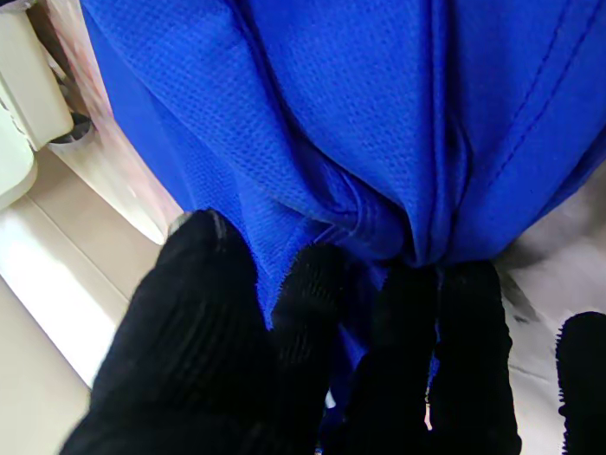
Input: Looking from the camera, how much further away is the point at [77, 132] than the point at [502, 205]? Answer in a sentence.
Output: Seen from the camera, the point at [77, 132] lies further off than the point at [502, 205] by about 0.446 metres.
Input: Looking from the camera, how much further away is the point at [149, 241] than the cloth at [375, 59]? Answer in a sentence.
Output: Seen from the camera, the point at [149, 241] lies further off than the cloth at [375, 59] by about 0.493 metres.
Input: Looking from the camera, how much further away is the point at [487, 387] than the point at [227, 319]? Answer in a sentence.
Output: Seen from the camera, the point at [487, 387] lies further off than the point at [227, 319] by about 0.040 metres.
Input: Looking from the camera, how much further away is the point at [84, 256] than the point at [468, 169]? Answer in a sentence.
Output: Seen from the camera, the point at [84, 256] lies further off than the point at [468, 169] by about 0.452 metres.
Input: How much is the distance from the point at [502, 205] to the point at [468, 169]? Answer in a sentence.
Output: The Euclidean distance from the point at [502, 205] to the point at [468, 169] measures 0.011 metres.
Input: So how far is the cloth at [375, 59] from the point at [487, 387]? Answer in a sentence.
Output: As the crow flies, the cloth at [375, 59] to the point at [487, 387] is 0.079 metres.
